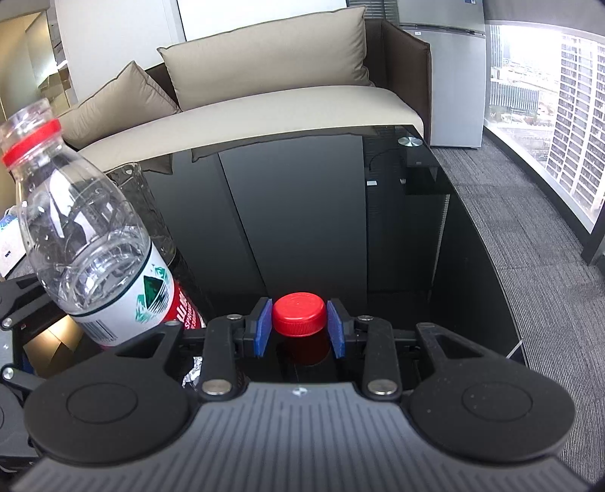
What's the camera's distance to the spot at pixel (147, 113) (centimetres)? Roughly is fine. Estimated at 129cm.
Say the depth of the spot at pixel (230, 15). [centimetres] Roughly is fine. I'd estimate 125cm.
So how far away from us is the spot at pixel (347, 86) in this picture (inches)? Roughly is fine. Its depth is about 44in.
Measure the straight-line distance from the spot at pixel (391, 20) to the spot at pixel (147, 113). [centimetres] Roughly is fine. Straight line: 153cm.
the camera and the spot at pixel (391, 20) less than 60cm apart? No.
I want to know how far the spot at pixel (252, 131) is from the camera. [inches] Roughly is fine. I'd say 31in.
